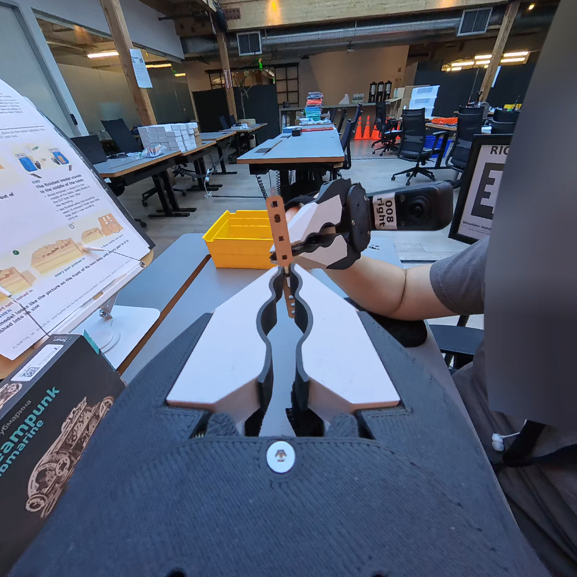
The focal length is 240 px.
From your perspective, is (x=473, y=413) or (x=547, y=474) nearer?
(x=547, y=474)

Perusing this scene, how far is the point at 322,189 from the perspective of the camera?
0.23m

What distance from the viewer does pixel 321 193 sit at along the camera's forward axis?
0.22m

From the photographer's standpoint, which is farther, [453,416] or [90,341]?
[90,341]

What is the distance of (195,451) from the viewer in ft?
0.17

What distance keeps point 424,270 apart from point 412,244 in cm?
216.9

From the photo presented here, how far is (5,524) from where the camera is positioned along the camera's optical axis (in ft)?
0.71

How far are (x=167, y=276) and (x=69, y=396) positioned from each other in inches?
18.17

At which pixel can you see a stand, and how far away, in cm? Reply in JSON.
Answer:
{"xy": [111, 329], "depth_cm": 51.9}

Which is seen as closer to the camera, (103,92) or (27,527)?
(27,527)

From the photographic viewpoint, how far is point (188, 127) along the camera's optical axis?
304.4 centimetres

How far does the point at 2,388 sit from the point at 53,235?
0.768 ft

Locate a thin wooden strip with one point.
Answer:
(289, 297)

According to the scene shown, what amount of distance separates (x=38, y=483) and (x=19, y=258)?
0.27 metres

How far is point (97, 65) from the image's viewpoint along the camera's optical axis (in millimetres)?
4462

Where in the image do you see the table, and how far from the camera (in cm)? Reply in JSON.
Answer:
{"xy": [187, 281], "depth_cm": 67.7}

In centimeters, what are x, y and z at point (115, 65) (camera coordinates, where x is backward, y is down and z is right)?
(-467.9, -431.3, -334.9)

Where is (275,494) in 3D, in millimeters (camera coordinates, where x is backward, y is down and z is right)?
(-45, 38, -2)

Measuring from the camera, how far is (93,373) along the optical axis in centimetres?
30.8

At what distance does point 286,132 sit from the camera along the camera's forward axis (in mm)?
3297
